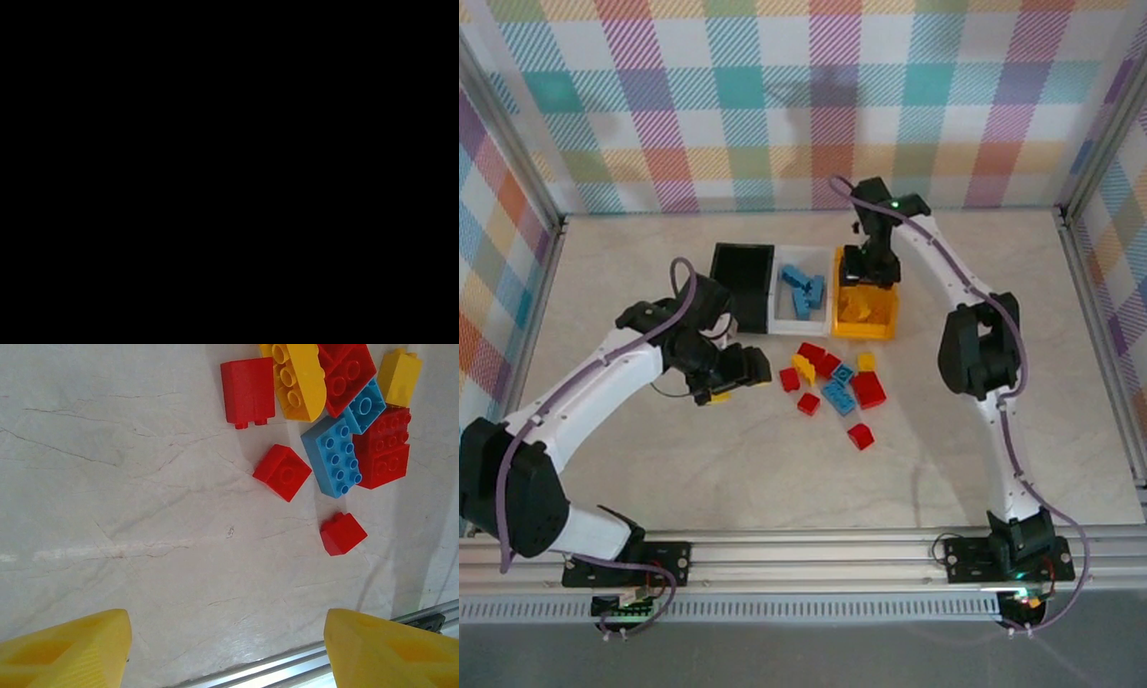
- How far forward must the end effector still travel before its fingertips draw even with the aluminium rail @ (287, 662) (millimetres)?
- ~165 mm
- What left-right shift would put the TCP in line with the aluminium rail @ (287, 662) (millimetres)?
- right 77 mm
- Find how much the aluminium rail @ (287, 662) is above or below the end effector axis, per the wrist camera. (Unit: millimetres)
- down 243 mm
